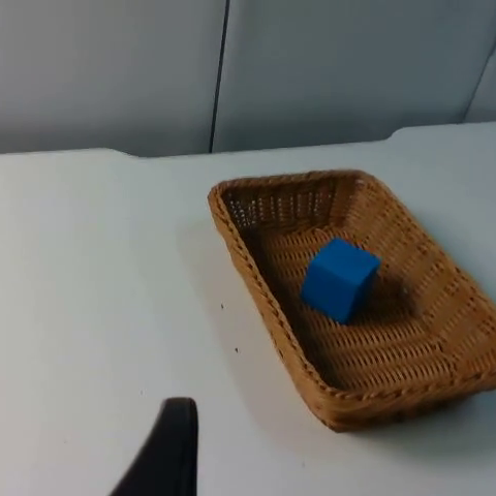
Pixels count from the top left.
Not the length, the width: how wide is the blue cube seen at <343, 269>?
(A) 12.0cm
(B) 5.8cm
B
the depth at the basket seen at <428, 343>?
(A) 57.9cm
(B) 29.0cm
A
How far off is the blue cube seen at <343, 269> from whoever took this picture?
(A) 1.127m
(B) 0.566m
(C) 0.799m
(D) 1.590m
B
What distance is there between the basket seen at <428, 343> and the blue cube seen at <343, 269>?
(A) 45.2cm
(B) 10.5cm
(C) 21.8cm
B
